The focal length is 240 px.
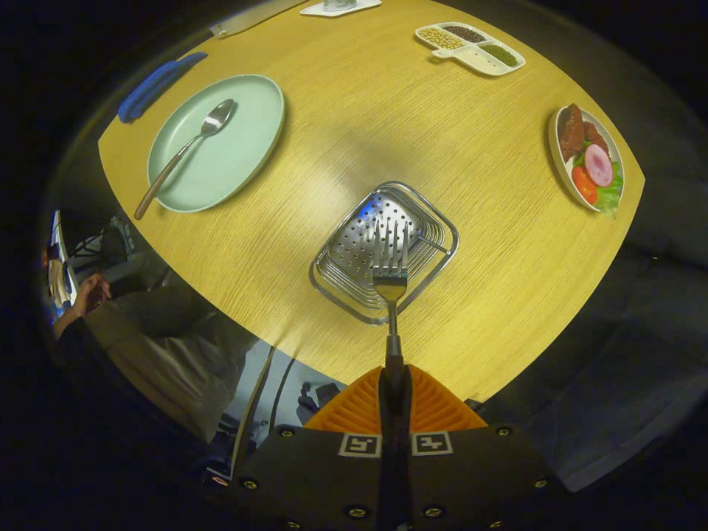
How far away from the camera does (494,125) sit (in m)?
0.22

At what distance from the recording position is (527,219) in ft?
0.81

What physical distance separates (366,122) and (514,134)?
189 millimetres

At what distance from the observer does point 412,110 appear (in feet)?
0.72

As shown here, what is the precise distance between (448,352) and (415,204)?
0.798 ft

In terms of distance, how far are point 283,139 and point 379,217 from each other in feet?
0.53

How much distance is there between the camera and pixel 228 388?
0.40 metres

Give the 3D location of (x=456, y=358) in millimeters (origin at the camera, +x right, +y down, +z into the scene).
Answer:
(150, 164, 318)

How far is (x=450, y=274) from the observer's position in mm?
278

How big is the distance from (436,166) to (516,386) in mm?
459

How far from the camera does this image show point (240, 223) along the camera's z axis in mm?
273

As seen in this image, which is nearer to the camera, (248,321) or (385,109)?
(385,109)

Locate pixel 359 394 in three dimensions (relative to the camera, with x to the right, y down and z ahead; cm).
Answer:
(0.0, 7.3, 10.4)

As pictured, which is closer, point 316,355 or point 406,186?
point 406,186

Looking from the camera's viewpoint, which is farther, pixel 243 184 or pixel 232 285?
pixel 232 285

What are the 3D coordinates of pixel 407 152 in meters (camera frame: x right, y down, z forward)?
(0.054, -0.146, 0.238)

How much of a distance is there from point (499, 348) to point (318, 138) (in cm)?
42.2

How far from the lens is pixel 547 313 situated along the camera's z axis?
28.5cm

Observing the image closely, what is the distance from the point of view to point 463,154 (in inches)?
9.17

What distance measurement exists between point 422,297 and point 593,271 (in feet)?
1.04

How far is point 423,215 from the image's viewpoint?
259 mm
